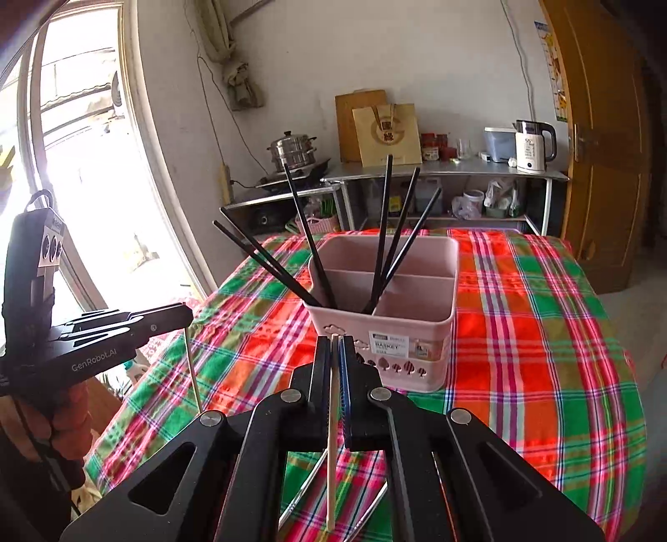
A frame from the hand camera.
Tell me which of the pink divided basket at column 417, row 350 and the spot at column 335, row 278 sits nearer to the lens.
pink divided basket at column 417, row 350
I want to know how far the spot at column 409, row 139 is from the camera. (in inches) Roughly is fine. Digits only.
43
What depth does the camera see the spot at column 399, row 124 at? (in inches) Roughly is fine. Digits only.
42
Given the spot at column 270, row 193 and the spot at column 424, row 257, return the one closer to the camera.
spot at column 424, row 257
Let me know the depth of the spot at column 500, row 179. (in inches) Roughly is fine. Digits only.
41
From where this photo was taken, how far away is the spot at column 232, row 158? (in inches) Roughly is fine. Digits only.
55
